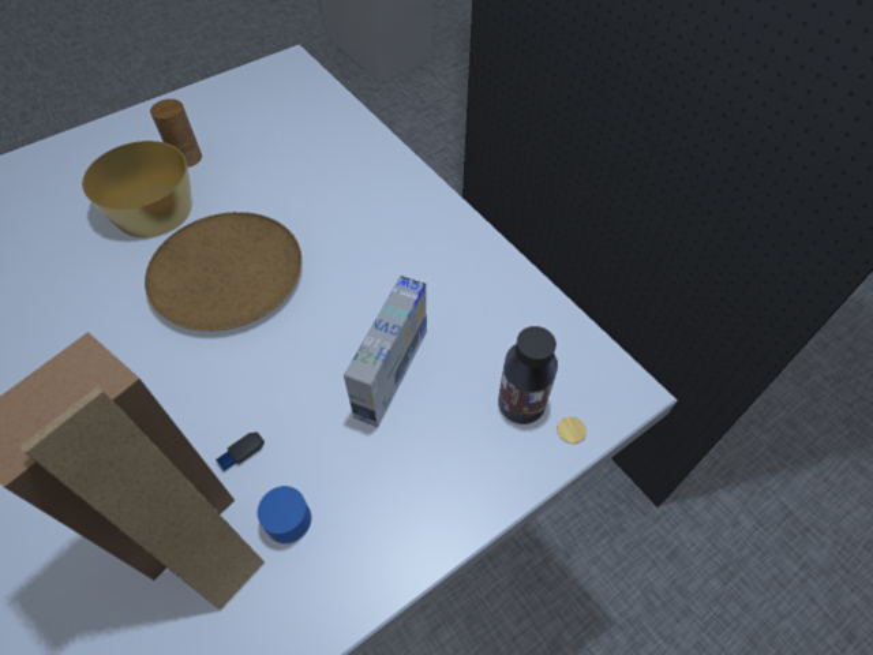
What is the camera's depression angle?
approx. 55 deg
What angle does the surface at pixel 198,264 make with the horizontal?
approx. 0 deg
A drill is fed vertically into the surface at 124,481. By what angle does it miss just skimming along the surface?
approx. 14 deg
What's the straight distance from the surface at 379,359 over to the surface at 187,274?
approx. 26.3 centimetres
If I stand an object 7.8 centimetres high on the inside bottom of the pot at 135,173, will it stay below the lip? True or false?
false
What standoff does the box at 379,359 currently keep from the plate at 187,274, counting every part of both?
approx. 11.4 centimetres
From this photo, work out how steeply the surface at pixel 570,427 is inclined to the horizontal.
approx. 0 deg
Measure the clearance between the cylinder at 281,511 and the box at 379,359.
approx. 8.1 centimetres
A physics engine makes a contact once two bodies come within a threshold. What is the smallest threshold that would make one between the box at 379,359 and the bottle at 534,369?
approx. 8.6 centimetres
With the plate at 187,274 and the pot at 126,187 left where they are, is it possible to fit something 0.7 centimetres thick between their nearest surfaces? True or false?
true
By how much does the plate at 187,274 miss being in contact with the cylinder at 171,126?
approx. 10.2 centimetres
